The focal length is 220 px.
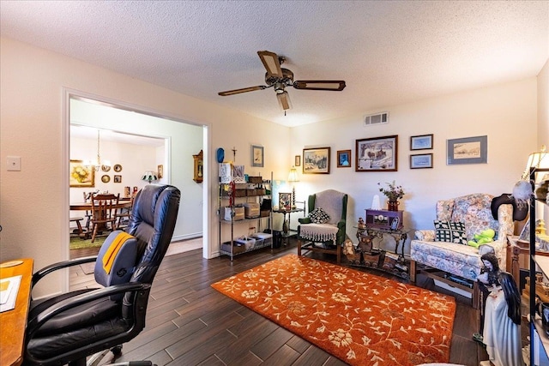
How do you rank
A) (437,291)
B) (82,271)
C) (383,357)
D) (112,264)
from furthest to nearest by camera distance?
(82,271) → (437,291) → (383,357) → (112,264)

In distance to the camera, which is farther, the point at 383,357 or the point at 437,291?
the point at 437,291

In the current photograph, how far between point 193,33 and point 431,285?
3.76 meters

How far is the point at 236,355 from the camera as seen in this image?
1.63m

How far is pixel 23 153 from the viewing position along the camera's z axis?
2145mm

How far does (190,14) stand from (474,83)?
3.43m

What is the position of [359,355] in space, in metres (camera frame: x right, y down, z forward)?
(0.61, 1.24, 1.62)

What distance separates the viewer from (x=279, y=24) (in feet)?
6.04

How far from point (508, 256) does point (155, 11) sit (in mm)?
3790

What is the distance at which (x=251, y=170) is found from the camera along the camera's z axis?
4.40m

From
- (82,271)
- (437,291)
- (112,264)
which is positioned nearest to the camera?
(112,264)

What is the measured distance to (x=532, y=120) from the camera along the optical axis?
275cm

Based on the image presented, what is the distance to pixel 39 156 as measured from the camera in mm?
2223

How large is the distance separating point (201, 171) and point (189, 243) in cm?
155

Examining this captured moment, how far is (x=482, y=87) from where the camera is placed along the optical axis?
299 centimetres

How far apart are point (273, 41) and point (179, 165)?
11.5 ft

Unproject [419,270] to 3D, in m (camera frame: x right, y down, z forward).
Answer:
(1.81, 1.10, 2.82)

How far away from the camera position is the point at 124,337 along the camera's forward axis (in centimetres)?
119

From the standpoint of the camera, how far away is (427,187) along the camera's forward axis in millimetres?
3463

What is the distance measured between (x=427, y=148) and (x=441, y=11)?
2.22m

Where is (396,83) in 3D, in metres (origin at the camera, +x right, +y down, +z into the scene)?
(1.58, -1.29, 2.90)

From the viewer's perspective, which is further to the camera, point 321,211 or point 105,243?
point 321,211

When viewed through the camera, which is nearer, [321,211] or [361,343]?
[361,343]
